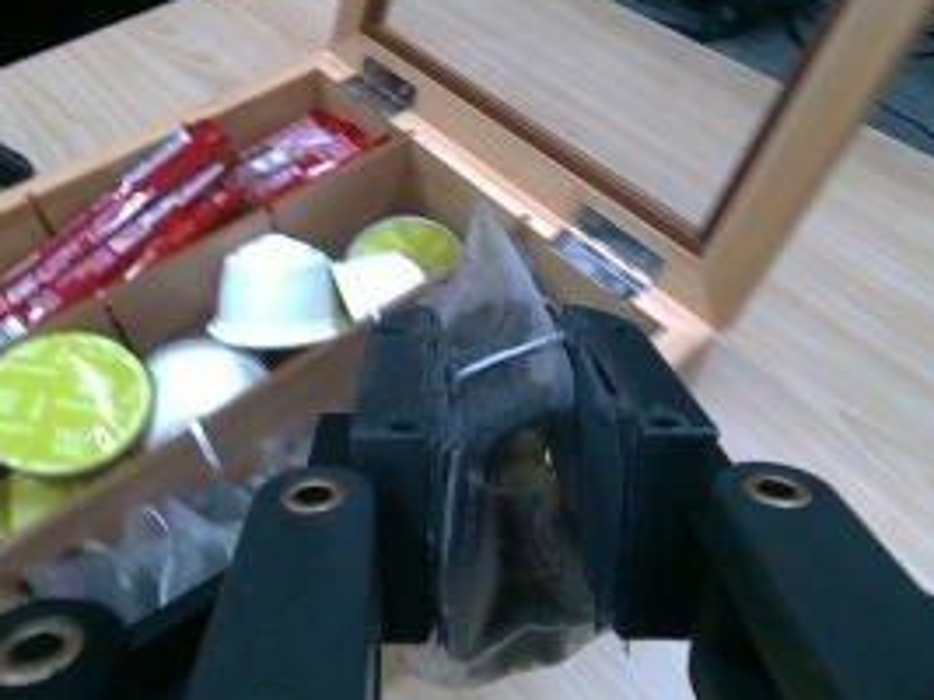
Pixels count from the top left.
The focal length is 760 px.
For a 9 mm opening, is the hinge located at (596, 246) narrow enough? Answer yes or no.
No
Report the point-to-point distance between the box lid located at (694, 201) and the hinge located at (596, 246).
Approximately 38 mm
Whats the length of the hinge located at (596, 246)
Approximately 36 mm
